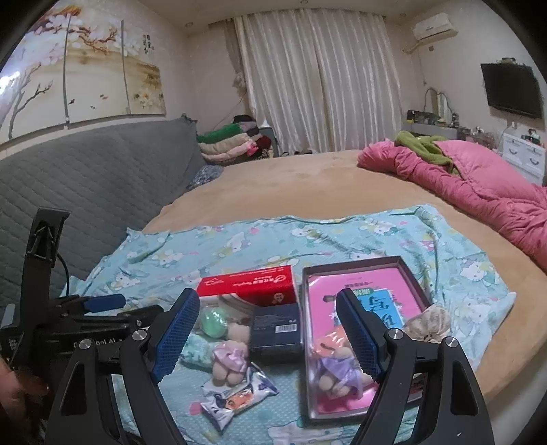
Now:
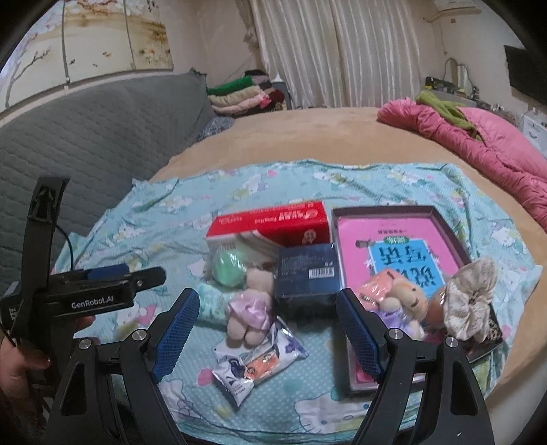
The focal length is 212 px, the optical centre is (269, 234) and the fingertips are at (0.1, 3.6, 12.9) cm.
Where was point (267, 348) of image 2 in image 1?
[244, 386]
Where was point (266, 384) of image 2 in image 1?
[244, 414]
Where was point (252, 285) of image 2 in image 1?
[232, 337]
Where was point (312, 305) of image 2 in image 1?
[281, 354]
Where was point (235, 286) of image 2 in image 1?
[218, 337]
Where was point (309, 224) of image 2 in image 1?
[278, 287]
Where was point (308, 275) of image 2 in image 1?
[275, 330]
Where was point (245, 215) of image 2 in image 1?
[226, 278]
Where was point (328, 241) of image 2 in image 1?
[294, 301]
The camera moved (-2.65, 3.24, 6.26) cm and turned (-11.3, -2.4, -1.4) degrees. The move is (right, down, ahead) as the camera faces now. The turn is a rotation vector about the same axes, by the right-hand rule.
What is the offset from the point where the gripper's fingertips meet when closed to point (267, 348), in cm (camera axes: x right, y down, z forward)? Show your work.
Same point in image 1: (244, 386)
Lens distortion: too large to triangulate
Depth: about 20.8 cm
Right of the camera: about -0.3 cm
Down from the camera: about 12.5 cm
Offset = (right, down, depth) - fingertips = (-0.3, 12.5, 20.8) - (0.1, 3.6, 12.9) = (-0.4, 8.9, 7.9) cm
Is that point where the fingertips would close? no
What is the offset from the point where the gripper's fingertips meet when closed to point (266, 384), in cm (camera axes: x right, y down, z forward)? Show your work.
Same point in image 1: (244, 414)
Lens distortion: too large to triangulate
Depth: about 19.3 cm
Right of the camera: about -0.3 cm
Down from the camera: about 16.7 cm
Offset = (right, down, depth) - fingertips = (-0.3, 16.7, 19.3) - (0.1, 3.6, 12.9) = (-0.4, 13.1, 6.4) cm
Is that point where the fingertips would close? no
